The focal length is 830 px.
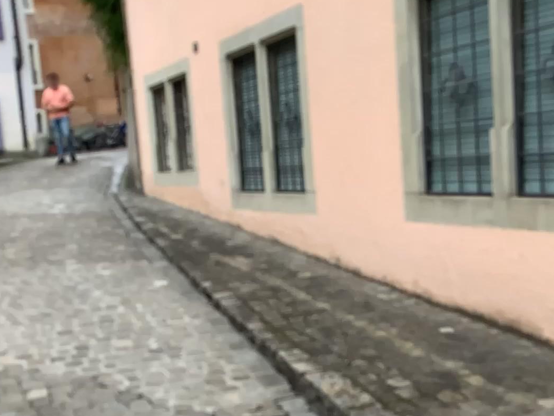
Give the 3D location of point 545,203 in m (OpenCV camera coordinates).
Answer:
(1.18, -0.02, 3.71)

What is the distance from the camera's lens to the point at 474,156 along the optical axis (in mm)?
4171

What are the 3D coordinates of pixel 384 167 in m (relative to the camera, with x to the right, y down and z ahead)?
(0.61, -0.23, 4.83)

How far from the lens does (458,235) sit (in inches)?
167

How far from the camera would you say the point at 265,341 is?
4.00m

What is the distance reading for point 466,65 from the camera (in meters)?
4.21

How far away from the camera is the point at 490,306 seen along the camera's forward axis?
4.05 m

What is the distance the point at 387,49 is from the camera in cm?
468

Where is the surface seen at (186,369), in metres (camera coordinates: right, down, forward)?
(-0.42, 0.75, 3.78)

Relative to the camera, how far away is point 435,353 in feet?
12.0

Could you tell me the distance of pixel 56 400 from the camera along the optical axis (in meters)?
3.42

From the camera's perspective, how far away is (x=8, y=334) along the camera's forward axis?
431 centimetres
